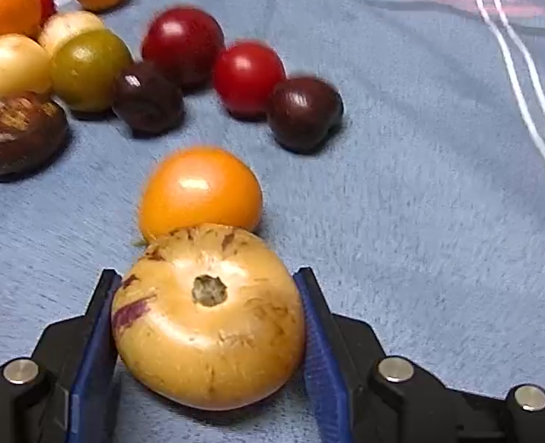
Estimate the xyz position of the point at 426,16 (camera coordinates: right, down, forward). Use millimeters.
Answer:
(98, -122, 257)

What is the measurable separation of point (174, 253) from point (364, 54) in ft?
0.55

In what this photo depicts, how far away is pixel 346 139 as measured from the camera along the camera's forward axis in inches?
7.44

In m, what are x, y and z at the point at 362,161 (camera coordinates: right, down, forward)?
(0.036, -0.023, 0.181)

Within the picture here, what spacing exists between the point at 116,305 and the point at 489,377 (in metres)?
0.11

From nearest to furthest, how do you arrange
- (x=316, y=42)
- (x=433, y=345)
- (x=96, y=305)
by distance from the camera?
(x=96, y=305)
(x=433, y=345)
(x=316, y=42)

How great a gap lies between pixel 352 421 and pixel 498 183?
134 mm

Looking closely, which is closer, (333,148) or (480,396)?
(480,396)

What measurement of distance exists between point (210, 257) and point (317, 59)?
0.15 meters

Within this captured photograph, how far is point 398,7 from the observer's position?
265mm

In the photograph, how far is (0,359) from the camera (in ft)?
0.38

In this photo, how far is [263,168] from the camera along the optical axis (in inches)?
7.07

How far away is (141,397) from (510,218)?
0.14 m

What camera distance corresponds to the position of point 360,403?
3.00 inches

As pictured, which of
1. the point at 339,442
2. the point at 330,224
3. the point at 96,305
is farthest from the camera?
the point at 330,224

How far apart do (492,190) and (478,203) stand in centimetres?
1.0

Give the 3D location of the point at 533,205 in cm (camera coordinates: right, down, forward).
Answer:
(10.3, -0.3, 16.4)

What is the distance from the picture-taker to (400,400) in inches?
2.92

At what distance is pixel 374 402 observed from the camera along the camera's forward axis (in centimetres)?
7.7

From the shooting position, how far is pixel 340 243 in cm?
15.7

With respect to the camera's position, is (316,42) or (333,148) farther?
(316,42)

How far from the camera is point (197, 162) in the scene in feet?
0.46

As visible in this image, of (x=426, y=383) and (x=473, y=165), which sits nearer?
(x=426, y=383)
